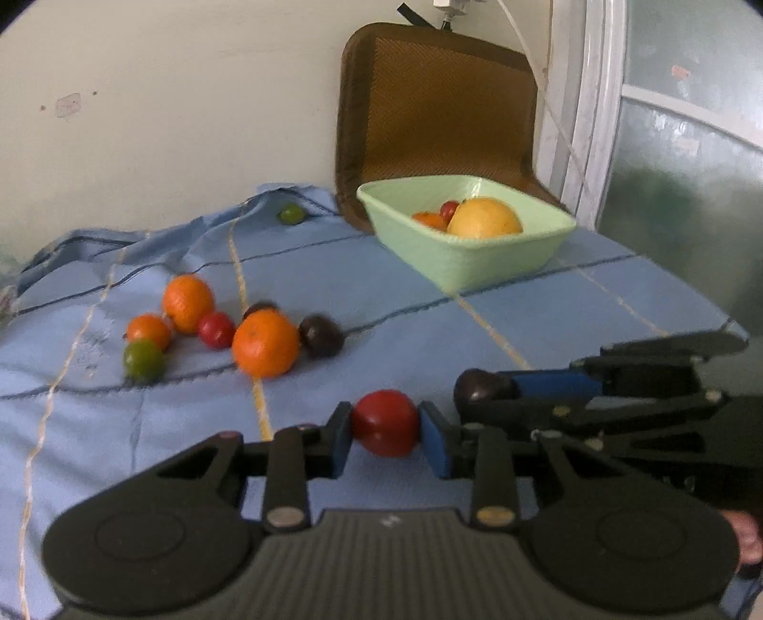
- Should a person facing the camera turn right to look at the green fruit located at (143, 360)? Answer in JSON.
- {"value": "yes"}
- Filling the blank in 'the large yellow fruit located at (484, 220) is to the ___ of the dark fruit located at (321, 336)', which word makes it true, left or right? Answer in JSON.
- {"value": "right"}
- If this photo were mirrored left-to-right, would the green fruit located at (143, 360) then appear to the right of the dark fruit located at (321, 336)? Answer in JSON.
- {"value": "yes"}
